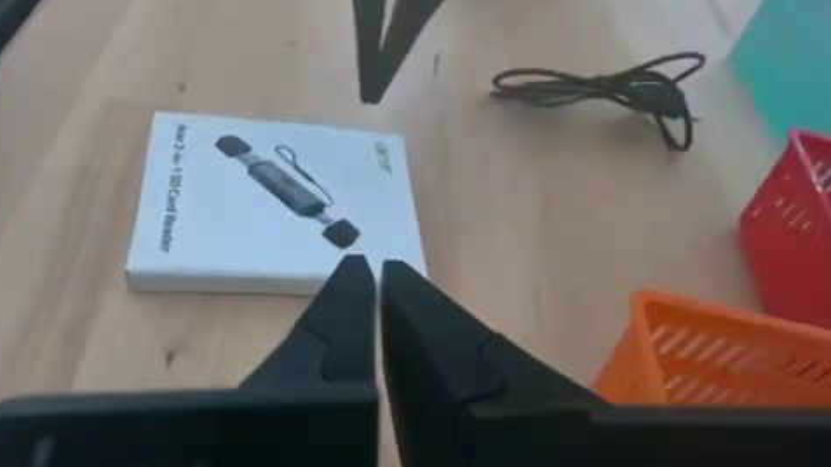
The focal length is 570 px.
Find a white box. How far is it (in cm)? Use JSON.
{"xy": [244, 229], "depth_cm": 22.8}
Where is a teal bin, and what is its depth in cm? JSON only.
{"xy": [814, 49], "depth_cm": 34.0}
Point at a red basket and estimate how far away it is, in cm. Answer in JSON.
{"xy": [817, 215], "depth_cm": 24.1}
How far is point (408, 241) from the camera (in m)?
0.24
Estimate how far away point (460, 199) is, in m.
0.28
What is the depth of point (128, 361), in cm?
19.7
